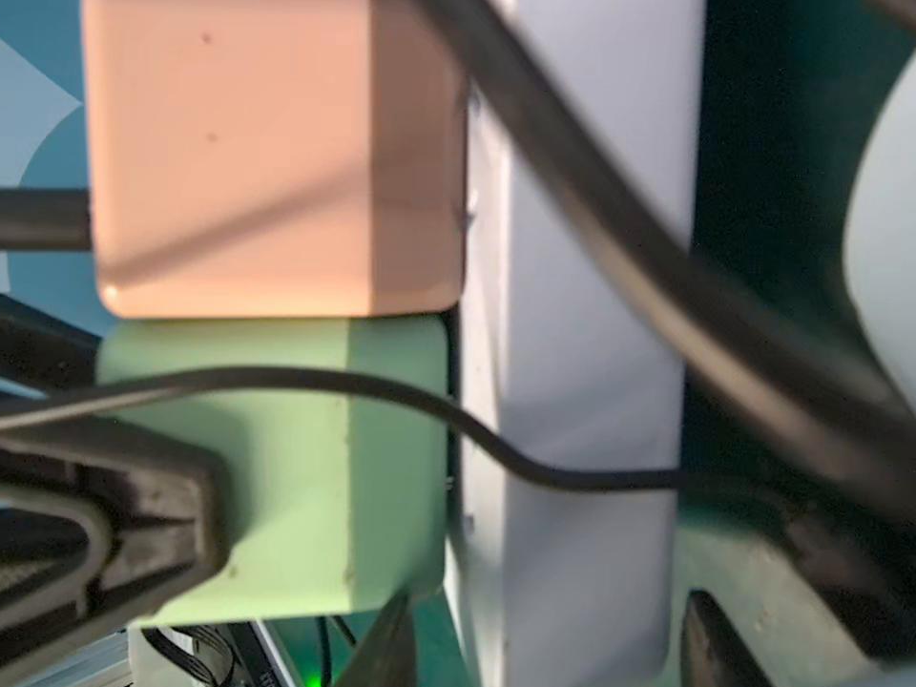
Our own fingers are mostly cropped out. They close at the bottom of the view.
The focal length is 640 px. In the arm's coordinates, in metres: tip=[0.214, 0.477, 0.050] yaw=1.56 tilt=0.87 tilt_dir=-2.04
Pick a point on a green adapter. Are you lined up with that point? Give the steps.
Green adapter: at (333, 494)
Spot straight below the gripper: (536, 653)
Error right in the picture ≈ -0.011 m
Error up in the picture ≈ 0.027 m
Picture right, in the arm's axes = (cos(yaw), sin(yaw)) = (cos(1.56), sin(1.56)) = (0.011, 1.000)
Picture up, in the arm's axes = (-sin(yaw), cos(yaw)) = (-1.000, 0.011)
Move = error right * picture right + error up * picture up = -0.011 * (0.011, 1.000) + 0.027 * (-1.000, 0.011) = (-0.027, -0.011) m
Target = tip + move = (0.214, 0.477) + (-0.027, -0.011) = (0.187, 0.466) m
Length of the move = sqrt((-0.027)^2 + (-0.011)^2) = 0.029 m
Lined up (within 0.02 m)? 0.029 >= 0.02, so no
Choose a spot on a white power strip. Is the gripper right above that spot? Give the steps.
White power strip: at (634, 65)
Spot straight below the gripper: (536, 653)
Error right in the picture ≈ 0.016 m
Error up in the picture ≈ 0.077 m
Picture right, in the arm's axes = (cos(yaw), sin(yaw)) = (cos(1.56), sin(1.56)) = (0.011, 1.000)
Picture up, in the arm's axes = (-sin(yaw), cos(yaw)) = (-1.000, 0.011)
Move = error right * picture right + error up * picture up = 0.016 * (0.011, 1.000) + 0.077 * (-1.000, 0.011) = (-0.077, 0.017) m
Target = tip + move = (0.214, 0.477) + (-0.077, 0.017) = (0.137, 0.494) m
Length of the move = sqrt((-0.077)^2 + 0.017^2) = 0.079 m
Lined up (within 0.02 m)? 0.079 >= 0.02, so no
